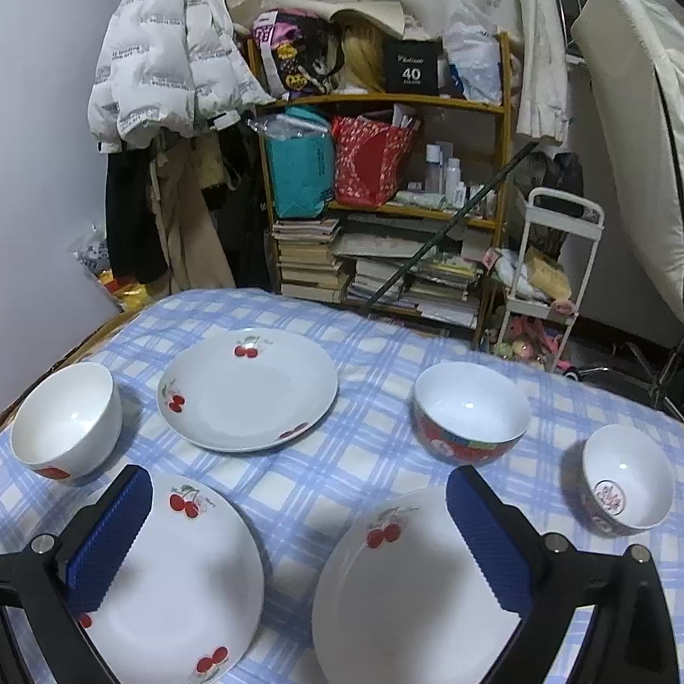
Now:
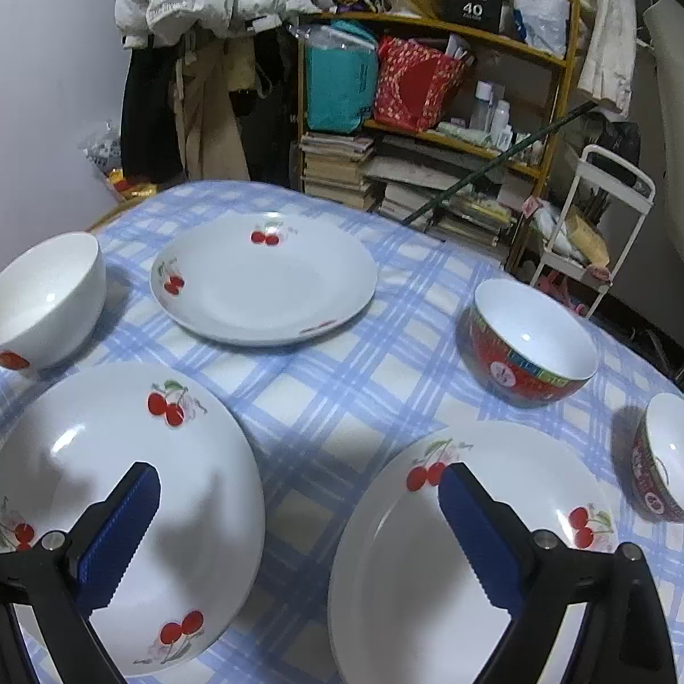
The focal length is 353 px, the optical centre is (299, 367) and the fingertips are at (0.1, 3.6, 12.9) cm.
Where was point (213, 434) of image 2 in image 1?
[220, 521]
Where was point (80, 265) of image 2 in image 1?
[100, 395]
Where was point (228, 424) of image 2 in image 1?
[231, 513]
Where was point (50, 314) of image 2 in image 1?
[84, 438]
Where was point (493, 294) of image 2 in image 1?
[433, 378]
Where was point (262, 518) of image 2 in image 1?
[261, 578]
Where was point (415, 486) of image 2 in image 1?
[375, 544]
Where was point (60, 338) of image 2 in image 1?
[93, 454]
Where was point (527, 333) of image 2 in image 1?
[470, 402]
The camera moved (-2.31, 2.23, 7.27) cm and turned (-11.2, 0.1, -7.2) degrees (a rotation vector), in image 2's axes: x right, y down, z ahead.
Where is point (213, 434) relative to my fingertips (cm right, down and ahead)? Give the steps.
Same point in image 1: (220, 521)
Lens distortion: too large to triangulate
Depth ~ 19.4 cm
Right of the camera ~ -4.9 cm
Down from the camera ~ 3.8 cm
From the fingertips = (right, down, depth) - fingertips = (-4.9, 3.8, 19.4) - (0.1, 3.6, 12.9) = (-5.0, 0.2, 6.5) cm
Would the fingertips close on that exact spot? no
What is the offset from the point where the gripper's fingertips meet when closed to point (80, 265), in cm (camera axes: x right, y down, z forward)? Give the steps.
Same point in image 1: (100, 395)
Lens distortion: too large to triangulate
Depth ~ 26.0 cm
Right of the camera ~ -19.6 cm
Down from the camera ~ -9.1 cm
From the fingertips = (right, down, depth) - fingertips = (-19.6, -9.1, 26.0) - (0.1, 3.6, 12.9) = (-19.7, -12.7, 13.1) cm
Would the fingertips close on that exact spot? no
